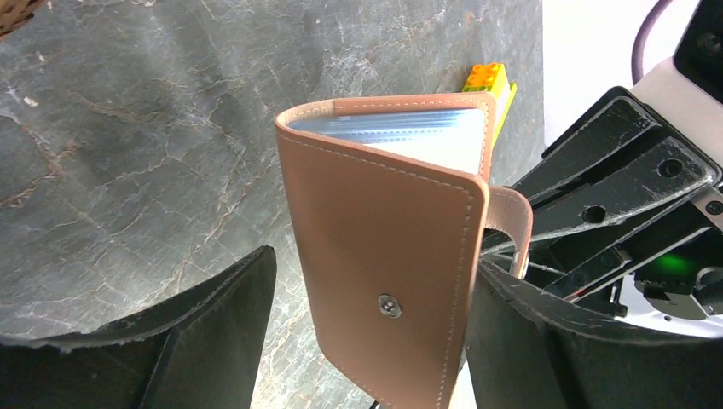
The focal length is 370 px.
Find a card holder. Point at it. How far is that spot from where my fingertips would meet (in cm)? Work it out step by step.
Where the fingertips would meet: at (362, 251), depth ~ 14.9 cm
Card holder: at (392, 212), depth ~ 10.1 cm
Forward = object depth - fingertip depth = 10.1 - 14.9 = -4.8 cm
Right of the fingertips ~ 0.9 cm
Down from the fingertips ~ -1.7 cm
Distance = sqrt(forward**2 + right**2 + down**2) = sqrt((-4.8)**2 + 0.9**2 + (-1.7)**2) = 5.2 cm
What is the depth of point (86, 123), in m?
0.139
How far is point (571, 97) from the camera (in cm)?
60.9
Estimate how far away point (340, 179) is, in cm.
10.5
